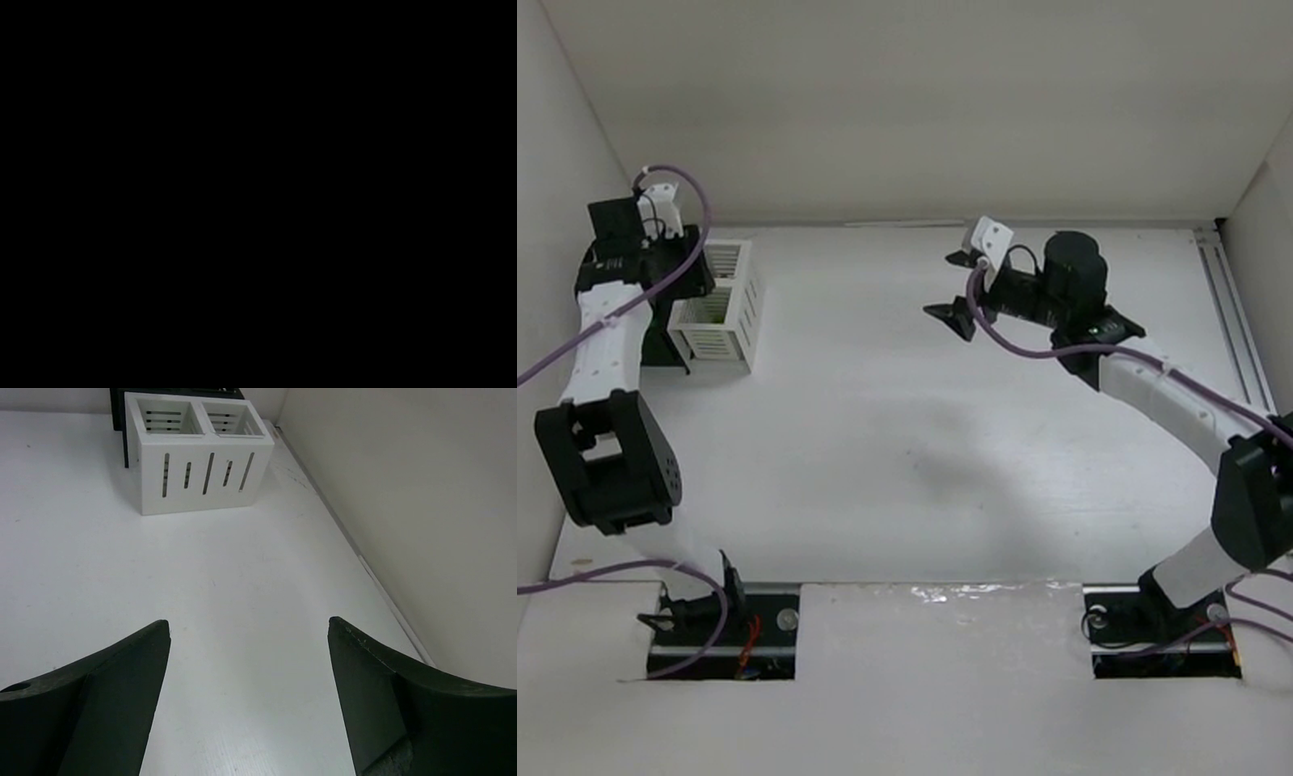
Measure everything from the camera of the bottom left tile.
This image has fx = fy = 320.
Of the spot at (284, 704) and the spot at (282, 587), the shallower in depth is the spot at (284, 704).
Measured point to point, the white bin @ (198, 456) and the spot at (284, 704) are 345 millimetres apart.
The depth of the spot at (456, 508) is 437 millimetres.
